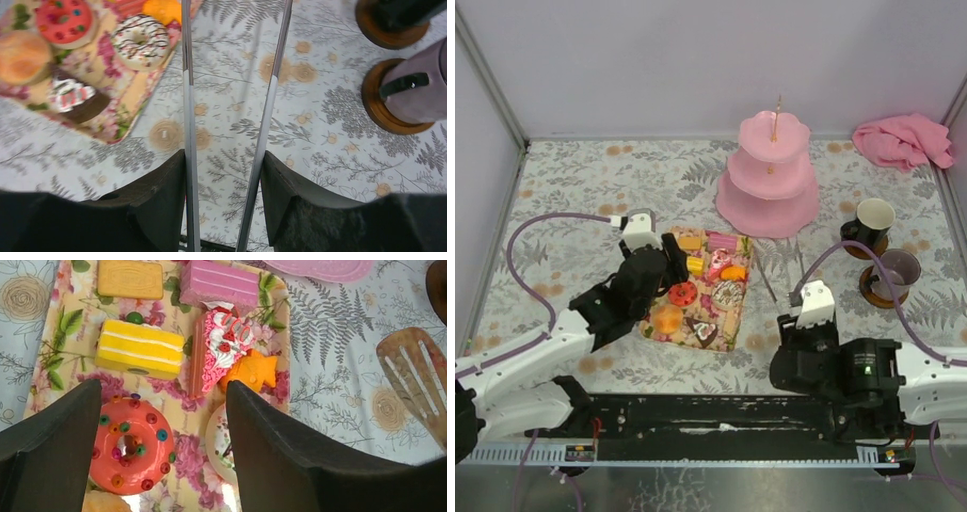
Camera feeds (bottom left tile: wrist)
Input: Does the yellow cake at (x=139, y=349) measure less than 0.8 inches from side to side? (yes/no)
Output: No.
Input: Is the red doughnut at (x=132, y=444) nearer to the camera than the orange star at (x=254, y=371), or the other way round?
Output: red doughnut
Input: What distance is the yellow cake at (x=139, y=349) from the camera at in inches? Number only.
Output: 10.9
